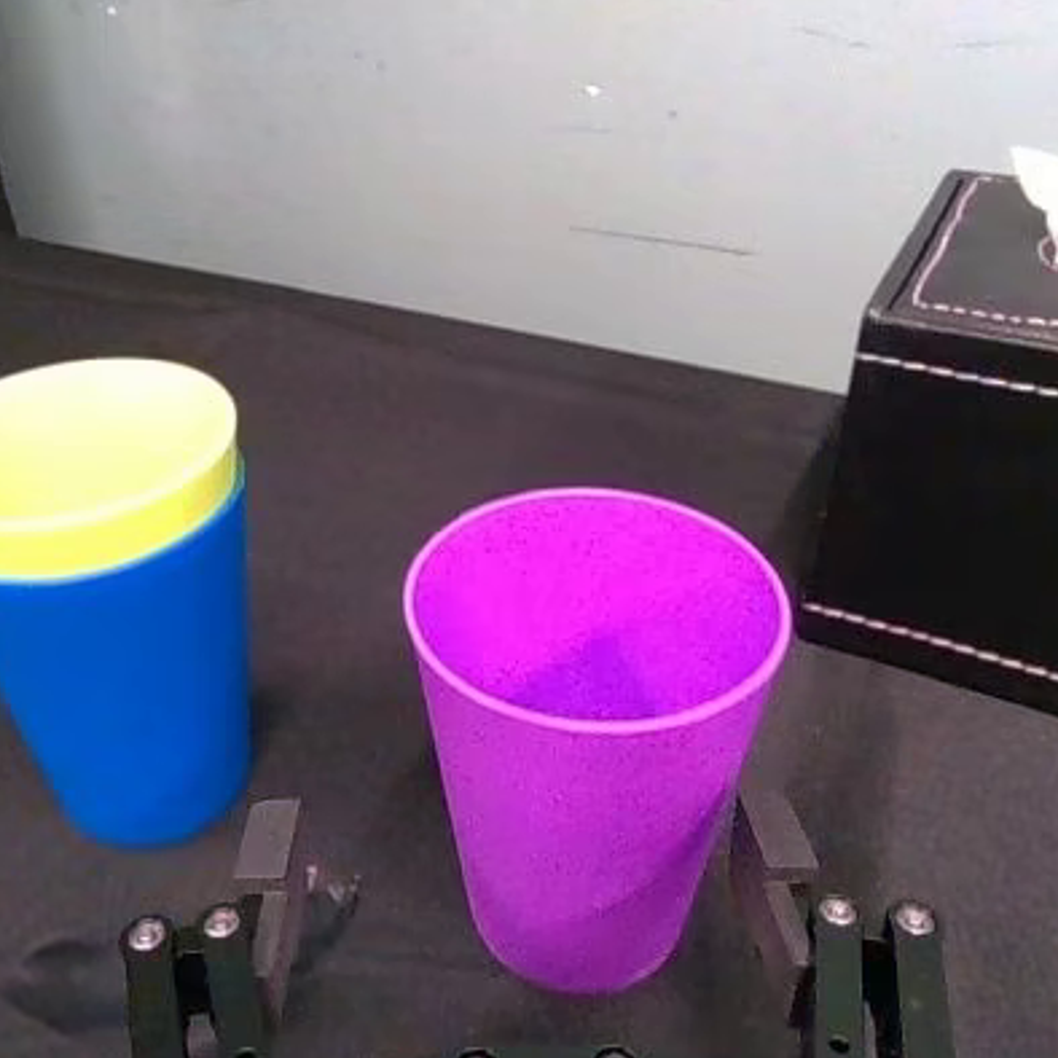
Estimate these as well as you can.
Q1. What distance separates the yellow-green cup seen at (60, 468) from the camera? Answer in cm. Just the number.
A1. 22.5

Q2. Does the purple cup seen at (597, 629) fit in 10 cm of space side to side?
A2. yes

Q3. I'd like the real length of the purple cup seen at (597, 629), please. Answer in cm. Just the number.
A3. 9.0

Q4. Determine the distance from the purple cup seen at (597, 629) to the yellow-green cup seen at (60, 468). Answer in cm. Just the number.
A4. 11.8

